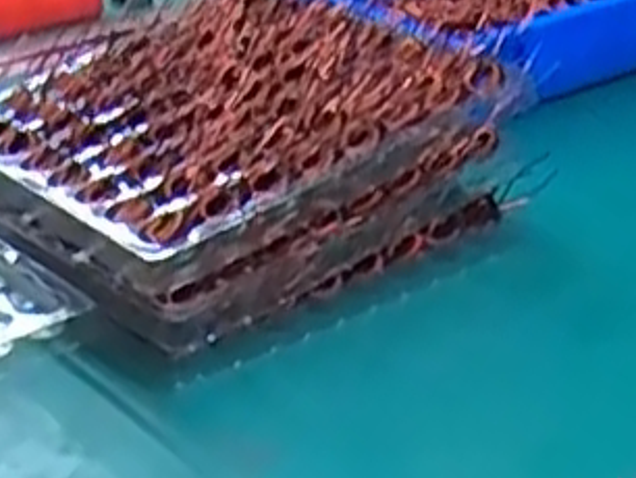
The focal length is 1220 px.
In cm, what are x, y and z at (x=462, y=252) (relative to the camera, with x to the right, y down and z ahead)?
(9.2, 0.9, 78.1)

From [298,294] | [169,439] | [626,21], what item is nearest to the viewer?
[169,439]

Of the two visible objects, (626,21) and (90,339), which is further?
(626,21)

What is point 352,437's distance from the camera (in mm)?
622

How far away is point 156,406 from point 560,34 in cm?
55.4

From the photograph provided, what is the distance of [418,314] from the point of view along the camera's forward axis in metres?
0.727

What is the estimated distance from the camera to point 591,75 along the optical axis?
1.062 metres

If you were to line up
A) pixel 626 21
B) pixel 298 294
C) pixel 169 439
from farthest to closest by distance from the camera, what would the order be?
pixel 626 21 > pixel 298 294 > pixel 169 439

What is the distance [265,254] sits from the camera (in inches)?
26.94

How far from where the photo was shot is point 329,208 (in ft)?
2.329

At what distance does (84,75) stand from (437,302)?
30.4 centimetres

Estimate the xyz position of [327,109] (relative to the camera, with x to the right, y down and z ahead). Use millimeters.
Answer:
(6, -79, 745)

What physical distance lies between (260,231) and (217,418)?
10.9 cm

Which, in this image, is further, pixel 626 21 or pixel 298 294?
pixel 626 21

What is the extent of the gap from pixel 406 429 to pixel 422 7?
2.062 ft

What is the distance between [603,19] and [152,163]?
0.489 metres

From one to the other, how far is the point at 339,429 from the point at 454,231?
208mm

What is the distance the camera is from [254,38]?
2.769 feet

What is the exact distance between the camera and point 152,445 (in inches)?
24.56

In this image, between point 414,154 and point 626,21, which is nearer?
point 414,154

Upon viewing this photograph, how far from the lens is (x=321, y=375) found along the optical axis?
0.672 m

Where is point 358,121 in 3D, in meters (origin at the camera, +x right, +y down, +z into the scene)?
(0.024, -0.069, 0.727)

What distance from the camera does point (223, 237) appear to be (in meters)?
0.669
